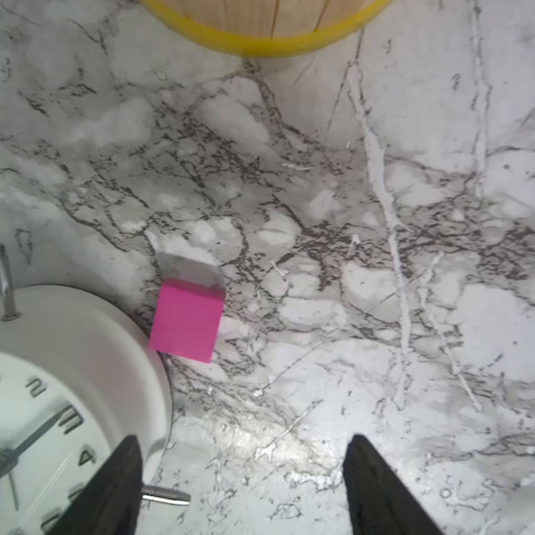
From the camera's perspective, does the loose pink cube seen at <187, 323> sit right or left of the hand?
left
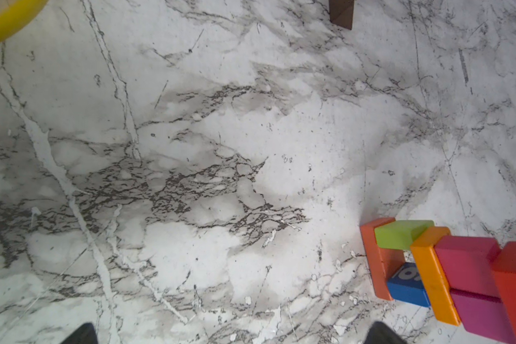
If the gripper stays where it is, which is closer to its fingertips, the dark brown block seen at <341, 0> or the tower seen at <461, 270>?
tower
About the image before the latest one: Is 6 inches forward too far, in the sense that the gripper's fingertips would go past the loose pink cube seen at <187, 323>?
Yes
